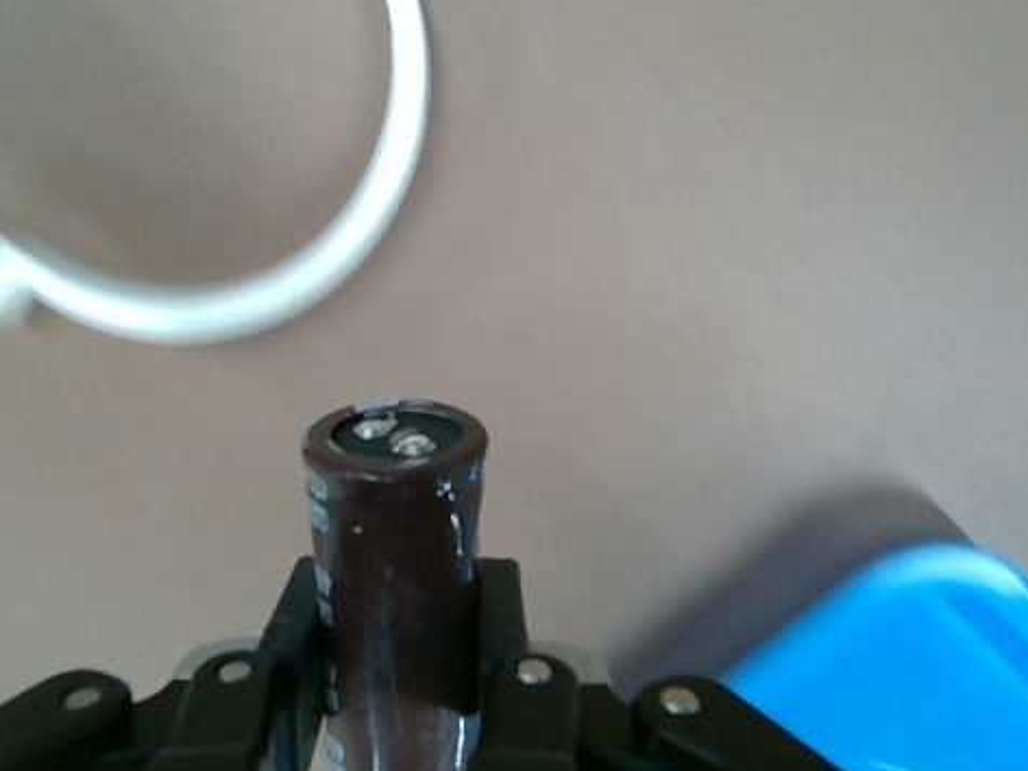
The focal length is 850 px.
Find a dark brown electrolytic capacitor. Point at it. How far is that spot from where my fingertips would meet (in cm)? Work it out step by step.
Where the fingertips would meet: at (404, 637), depth ≈ 16.4 cm
Dark brown electrolytic capacitor: at (395, 467), depth ≈ 12.3 cm
Ahead = object depth - fingertip depth = 12.3 - 16.4 = -4.1 cm
Right of the fingertips ≈ 0.1 cm
Down from the fingertips ≈ -4.1 cm
Straight-line distance = √(ahead² + right² + down²) = √((-4.1)² + 0.1² + (-4.1)²) = 5.8 cm
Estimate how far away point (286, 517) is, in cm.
30.8
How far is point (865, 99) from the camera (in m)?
0.263
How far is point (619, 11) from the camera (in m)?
0.259
